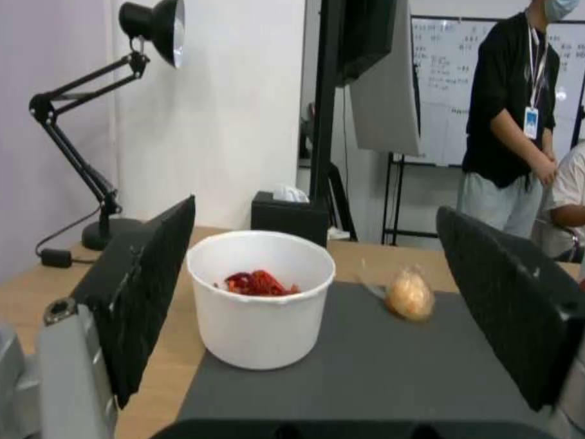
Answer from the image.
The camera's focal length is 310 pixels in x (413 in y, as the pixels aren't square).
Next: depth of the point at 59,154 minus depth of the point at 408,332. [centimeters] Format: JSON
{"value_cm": 38.2}
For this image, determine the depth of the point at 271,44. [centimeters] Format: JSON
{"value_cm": 85.0}
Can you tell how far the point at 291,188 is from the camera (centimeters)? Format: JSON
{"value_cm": 85.3}
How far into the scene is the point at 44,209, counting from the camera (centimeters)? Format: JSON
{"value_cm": 94.3}
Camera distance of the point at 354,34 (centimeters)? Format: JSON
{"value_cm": 89.9}
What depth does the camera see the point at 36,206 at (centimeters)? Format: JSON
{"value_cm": 94.2}
